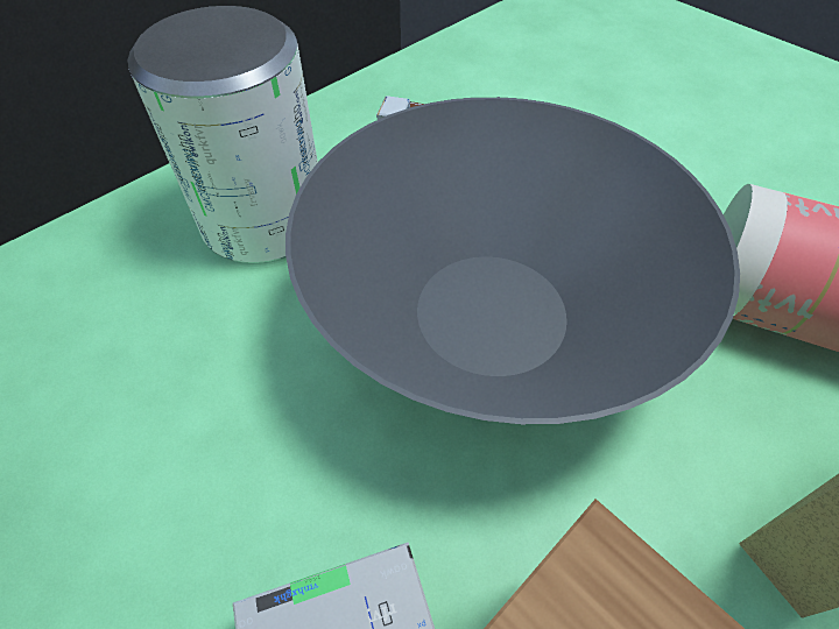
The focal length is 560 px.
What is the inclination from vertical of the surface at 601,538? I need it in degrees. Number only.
90
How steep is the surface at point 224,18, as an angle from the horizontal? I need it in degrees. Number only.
0
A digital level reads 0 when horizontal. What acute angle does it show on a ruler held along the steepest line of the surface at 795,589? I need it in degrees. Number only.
90
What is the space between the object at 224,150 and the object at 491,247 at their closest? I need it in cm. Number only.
1.8
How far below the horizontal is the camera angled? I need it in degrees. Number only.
53
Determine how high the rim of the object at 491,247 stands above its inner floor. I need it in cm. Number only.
6.4
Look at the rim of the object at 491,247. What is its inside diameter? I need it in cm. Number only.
18.4
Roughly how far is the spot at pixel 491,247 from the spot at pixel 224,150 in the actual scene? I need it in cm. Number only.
14.6
